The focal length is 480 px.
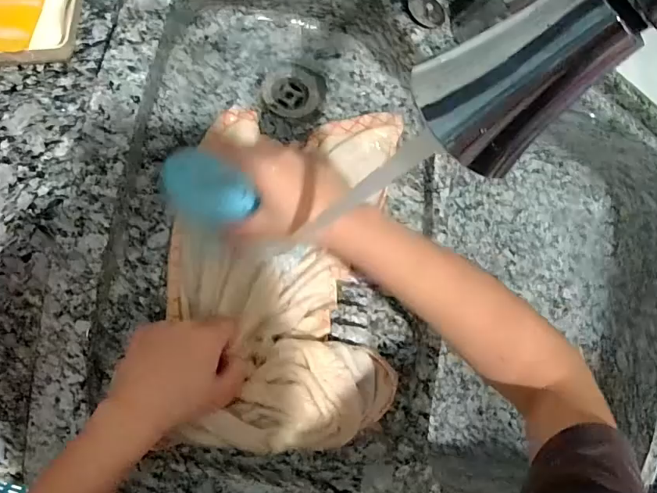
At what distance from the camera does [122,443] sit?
27.3 centimetres

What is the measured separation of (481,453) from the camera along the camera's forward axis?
615mm

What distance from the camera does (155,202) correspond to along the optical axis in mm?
405

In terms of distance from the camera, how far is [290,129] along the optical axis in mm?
474

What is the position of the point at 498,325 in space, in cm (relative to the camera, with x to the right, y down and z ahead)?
(12.2, 5.0, 32.3)

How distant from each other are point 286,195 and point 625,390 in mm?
571

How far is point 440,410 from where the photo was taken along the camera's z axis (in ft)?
2.035

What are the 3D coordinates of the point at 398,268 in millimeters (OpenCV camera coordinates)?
(52, 15, 349)

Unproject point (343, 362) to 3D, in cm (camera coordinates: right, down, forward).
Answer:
(1.3, 9.5, 39.0)

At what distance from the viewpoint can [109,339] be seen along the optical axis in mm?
356

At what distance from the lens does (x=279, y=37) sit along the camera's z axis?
483 mm

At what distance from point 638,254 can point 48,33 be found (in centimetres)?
76.9

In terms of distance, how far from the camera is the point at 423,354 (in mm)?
434

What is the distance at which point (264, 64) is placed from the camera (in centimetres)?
47.9
